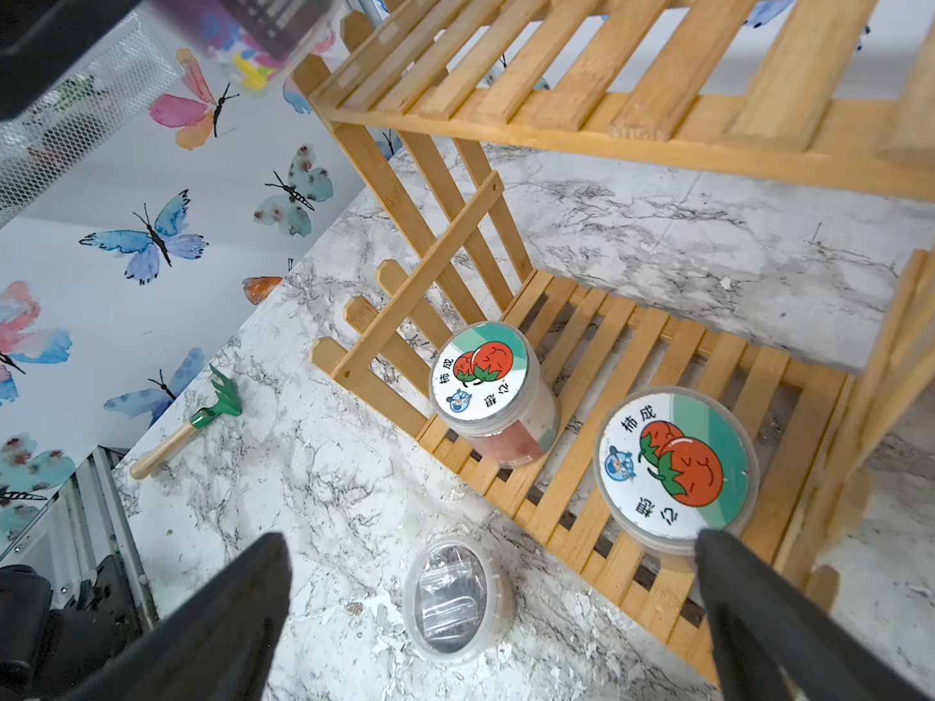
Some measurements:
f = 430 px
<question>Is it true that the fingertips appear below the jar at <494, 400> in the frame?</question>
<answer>yes</answer>
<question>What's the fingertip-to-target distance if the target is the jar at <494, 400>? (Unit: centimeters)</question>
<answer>20 centimeters</answer>
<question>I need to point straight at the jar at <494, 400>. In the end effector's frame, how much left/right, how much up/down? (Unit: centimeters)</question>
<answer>right: 1 centimeter and down: 9 centimeters</answer>
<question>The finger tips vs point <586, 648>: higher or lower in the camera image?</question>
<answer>higher</answer>
